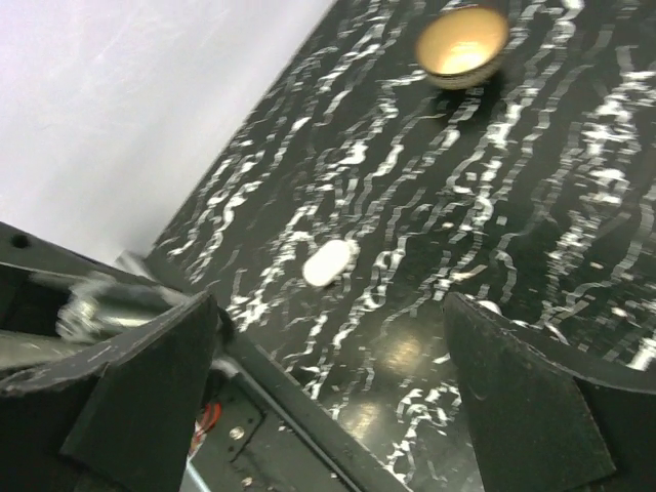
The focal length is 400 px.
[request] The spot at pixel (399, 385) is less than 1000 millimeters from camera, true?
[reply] Yes
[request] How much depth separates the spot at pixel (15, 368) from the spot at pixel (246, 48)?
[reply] 512 millimeters
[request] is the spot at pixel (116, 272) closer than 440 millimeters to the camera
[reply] Yes
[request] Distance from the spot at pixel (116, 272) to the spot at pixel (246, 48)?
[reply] 603 millimeters
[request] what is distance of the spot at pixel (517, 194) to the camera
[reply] 454 millimeters
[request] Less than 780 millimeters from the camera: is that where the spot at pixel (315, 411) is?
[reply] Yes
